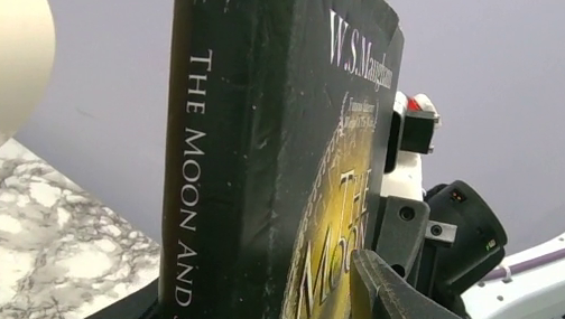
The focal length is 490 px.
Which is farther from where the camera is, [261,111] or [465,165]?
[465,165]

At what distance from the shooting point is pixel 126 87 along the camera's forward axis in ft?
2.354

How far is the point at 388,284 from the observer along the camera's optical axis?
107mm

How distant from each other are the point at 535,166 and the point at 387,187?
560mm

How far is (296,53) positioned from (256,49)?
0.010 metres

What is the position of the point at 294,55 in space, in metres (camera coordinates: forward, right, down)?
(0.083, 0.002, -0.017)

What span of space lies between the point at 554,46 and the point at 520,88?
0.232 feet

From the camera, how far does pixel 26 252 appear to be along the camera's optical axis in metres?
0.519

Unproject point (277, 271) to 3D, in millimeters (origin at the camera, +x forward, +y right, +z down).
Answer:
(91, -1, 21)

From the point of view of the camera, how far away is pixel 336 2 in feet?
0.339

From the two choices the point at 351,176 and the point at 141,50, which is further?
the point at 141,50

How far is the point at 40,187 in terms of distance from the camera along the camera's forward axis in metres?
0.640

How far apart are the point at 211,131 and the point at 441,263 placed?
0.900 feet

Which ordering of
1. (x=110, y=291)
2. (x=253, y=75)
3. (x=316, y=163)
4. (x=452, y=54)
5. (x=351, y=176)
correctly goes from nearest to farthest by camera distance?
(x=253, y=75), (x=316, y=163), (x=351, y=176), (x=110, y=291), (x=452, y=54)

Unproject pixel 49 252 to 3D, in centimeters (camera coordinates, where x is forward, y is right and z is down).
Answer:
(54.4, -25.9, 10.4)

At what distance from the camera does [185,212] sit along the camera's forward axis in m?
0.080

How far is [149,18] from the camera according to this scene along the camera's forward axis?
69.7cm

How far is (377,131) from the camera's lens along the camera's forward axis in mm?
182

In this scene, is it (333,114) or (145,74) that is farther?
(145,74)

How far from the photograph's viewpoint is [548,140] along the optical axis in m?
0.705

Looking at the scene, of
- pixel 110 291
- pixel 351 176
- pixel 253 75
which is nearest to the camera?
pixel 253 75

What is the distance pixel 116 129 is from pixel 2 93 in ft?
1.046

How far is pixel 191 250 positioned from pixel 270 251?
14mm
